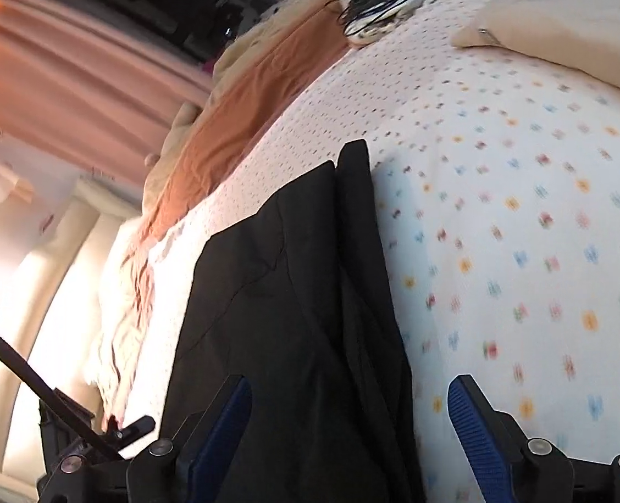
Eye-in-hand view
[request] Tell me how far it is between pixel (86, 167) and pixel (519, 188). Give it in cm. Digits only.
[reply] 210.4
[request] Seen from the camera, which is farther off, pixel (196, 110) or pixel (415, 155)?
[reply] pixel (196, 110)
[request] Looking at this photo, what's the depth of pixel (476, 414)? Give it in cm. Digits only.
[reply] 8.0
[request] Work out which of pixel (238, 69) and pixel (575, 260) is closer to the camera.
[reply] pixel (575, 260)
[request] which is deeper pixel (86, 167) or pixel (519, 188)
[reply] pixel (86, 167)
